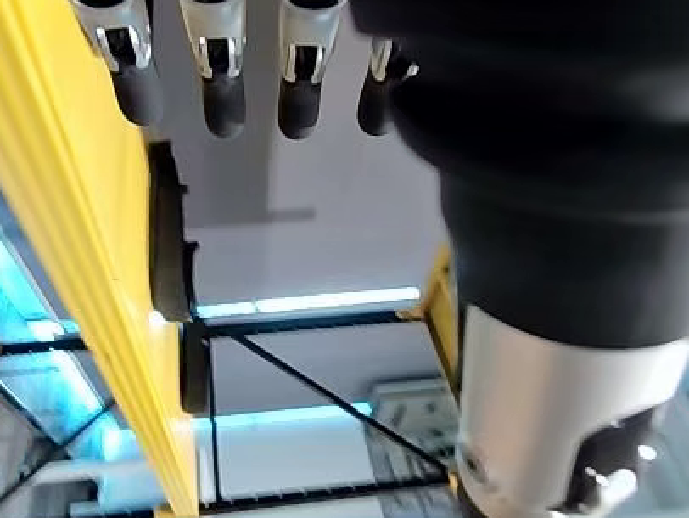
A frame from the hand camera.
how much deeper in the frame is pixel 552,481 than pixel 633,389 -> 3.2 centimetres
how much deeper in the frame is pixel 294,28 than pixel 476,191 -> 9.0 centimetres
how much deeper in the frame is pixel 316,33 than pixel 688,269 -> 8.5 centimetres
